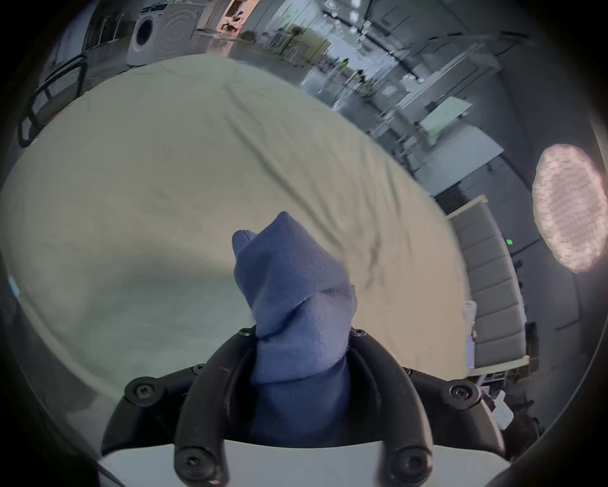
From the look of it, the surface at (263, 211) is 26.2 cm from the camera.
The distance from the camera to the surface at (184, 344) is 14.1 cm.
Of the surface at (392, 306) and the surface at (204, 344), the one sitting further away is the surface at (392, 306).
The surface at (213, 332) is at a depth of 16.3 cm.
